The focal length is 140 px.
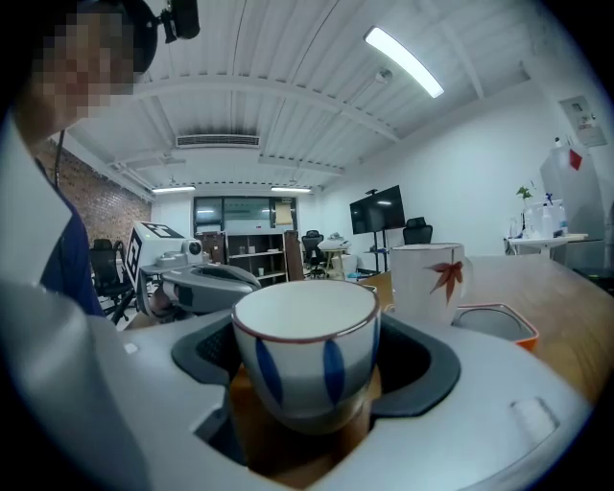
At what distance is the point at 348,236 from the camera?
3854mm

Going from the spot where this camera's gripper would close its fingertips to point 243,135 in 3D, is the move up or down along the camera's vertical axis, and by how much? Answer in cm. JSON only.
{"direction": "up", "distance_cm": 180.2}

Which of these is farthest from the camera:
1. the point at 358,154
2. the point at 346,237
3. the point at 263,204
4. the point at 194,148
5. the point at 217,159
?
the point at 263,204

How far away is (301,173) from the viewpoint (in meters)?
3.946

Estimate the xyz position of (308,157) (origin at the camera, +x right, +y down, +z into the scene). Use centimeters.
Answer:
(-2.5, -205.4, 323.6)

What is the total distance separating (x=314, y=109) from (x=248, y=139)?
1169 mm

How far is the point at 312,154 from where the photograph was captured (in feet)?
10.246

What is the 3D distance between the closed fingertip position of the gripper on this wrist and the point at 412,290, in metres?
0.103

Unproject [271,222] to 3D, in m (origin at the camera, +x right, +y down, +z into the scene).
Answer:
(-1.283, -0.679, 4.827)

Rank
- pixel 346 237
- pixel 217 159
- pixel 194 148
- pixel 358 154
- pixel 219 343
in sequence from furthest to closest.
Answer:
pixel 346 237 → pixel 358 154 → pixel 217 159 → pixel 194 148 → pixel 219 343

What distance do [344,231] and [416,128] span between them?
9.666ft

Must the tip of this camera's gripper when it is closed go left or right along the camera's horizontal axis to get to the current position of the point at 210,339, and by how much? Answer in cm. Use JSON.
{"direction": "left", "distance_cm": 4.5}

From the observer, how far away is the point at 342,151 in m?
3.054

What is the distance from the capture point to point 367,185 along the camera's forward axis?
3145mm

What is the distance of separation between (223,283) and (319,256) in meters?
3.361

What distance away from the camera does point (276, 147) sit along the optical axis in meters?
2.707

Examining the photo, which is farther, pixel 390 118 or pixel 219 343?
pixel 390 118

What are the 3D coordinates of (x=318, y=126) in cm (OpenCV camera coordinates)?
(15.4, -208.5, 219.1)

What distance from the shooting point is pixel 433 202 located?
1911 millimetres

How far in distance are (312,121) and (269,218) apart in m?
3.364

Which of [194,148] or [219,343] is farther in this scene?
[194,148]

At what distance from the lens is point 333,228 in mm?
4488

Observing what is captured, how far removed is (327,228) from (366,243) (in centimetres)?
173.4

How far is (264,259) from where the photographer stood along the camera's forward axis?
2.153 m

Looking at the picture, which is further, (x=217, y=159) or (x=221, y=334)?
(x=217, y=159)

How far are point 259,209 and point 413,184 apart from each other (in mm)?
4377

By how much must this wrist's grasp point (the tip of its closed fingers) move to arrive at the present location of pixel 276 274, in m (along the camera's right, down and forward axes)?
(-0.451, 0.410, 1.862)
